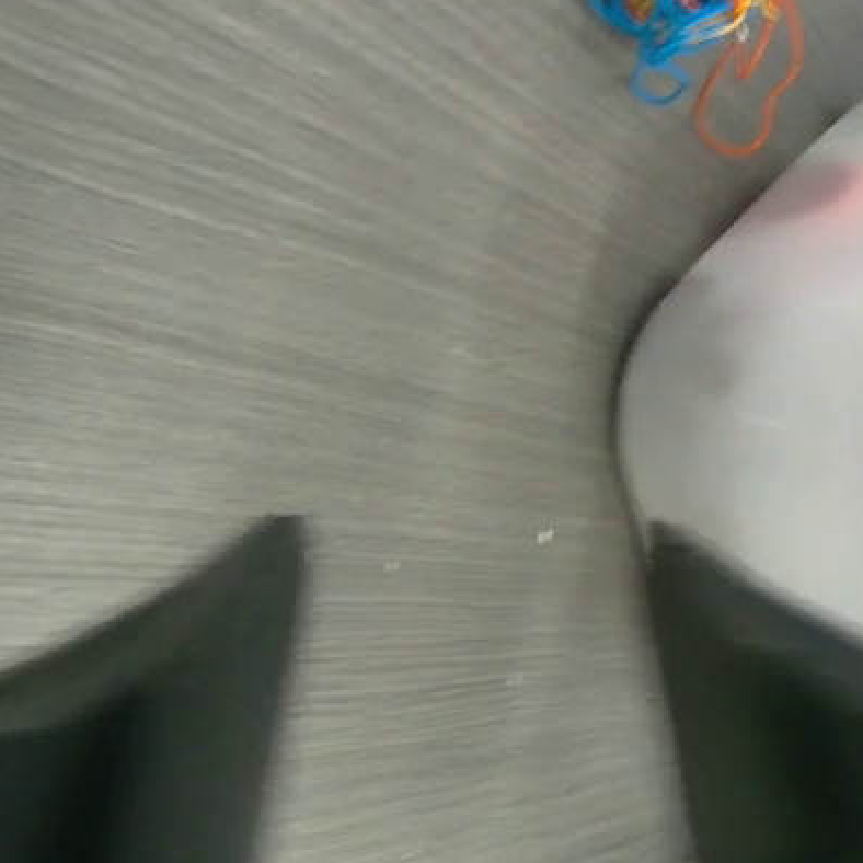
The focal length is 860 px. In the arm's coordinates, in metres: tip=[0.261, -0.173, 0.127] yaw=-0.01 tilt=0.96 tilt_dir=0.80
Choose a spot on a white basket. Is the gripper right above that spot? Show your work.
White basket: at (811, 380)
Where the gripper would land: (168, 428)
Offset right in the image ≈ 0.182 m
Offset up in the image ≈ 0.002 m
Image right, in the arm's axes = (cos(yaw), sin(yaw)) = (cos(-0.01), sin(-0.01)) = (1.000, -0.010)
Image up, in the arm's axes = (-sin(yaw), cos(yaw)) = (0.010, 1.000)
Move = offset right × image right + offset up × image up = 0.182 × (1.000, -0.010) + 0.002 × (0.010, 1.000) = (0.182, 0.000) m
Target = tip + move = (0.261, -0.173) + (0.182, 0.000) = (0.443, -0.173) m
Length of the move = √(0.182² + 0.000²) = 0.182 m
Lined up (within 0.02 m)? 0.182 ≥ 0.02, so no
